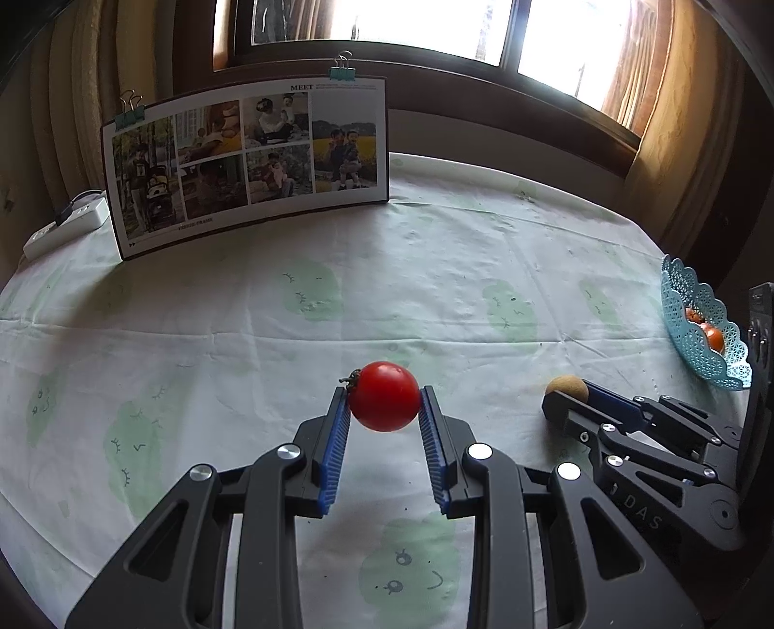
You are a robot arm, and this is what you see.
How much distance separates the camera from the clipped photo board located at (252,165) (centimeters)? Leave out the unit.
22.2
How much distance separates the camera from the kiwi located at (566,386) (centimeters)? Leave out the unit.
14.9
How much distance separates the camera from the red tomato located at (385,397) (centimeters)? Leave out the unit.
10.8
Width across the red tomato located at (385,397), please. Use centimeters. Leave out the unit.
2.8
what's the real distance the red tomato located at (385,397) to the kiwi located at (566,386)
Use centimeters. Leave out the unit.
11.5
